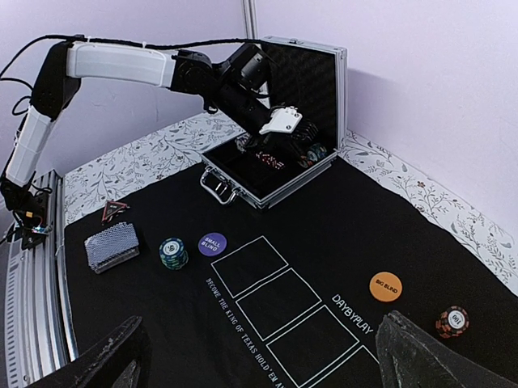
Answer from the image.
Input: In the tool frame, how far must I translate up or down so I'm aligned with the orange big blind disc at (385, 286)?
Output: 7.1 inches down
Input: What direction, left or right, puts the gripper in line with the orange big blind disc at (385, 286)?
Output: right
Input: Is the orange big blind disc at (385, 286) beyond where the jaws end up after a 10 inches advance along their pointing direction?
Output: no
